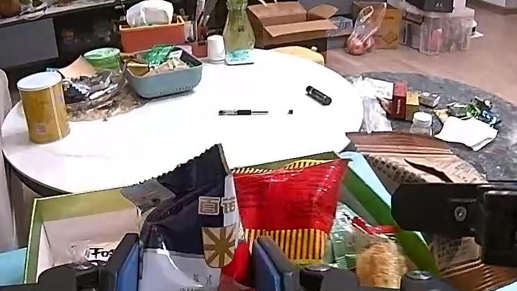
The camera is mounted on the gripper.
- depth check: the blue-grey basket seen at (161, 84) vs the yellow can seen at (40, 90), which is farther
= blue-grey basket
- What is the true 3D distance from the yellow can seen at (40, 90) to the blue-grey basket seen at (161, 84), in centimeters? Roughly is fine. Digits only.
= 28
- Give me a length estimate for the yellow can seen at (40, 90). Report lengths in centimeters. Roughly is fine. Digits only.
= 13
